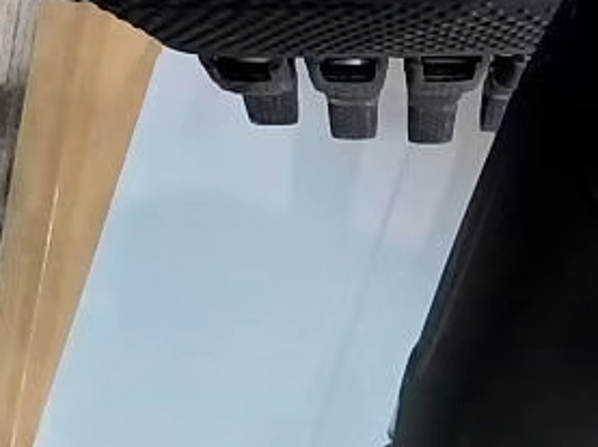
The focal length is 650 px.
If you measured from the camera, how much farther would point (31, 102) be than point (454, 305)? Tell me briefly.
Just about 0.480m.
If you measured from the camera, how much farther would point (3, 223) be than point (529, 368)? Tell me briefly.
Just about 0.508m.
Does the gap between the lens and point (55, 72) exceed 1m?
No
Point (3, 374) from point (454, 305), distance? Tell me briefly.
That's roughly 0.586m.
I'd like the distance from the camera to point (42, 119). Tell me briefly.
That's 0.552m.
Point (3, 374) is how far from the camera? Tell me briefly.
The camera is 0.592m from point (3, 374).
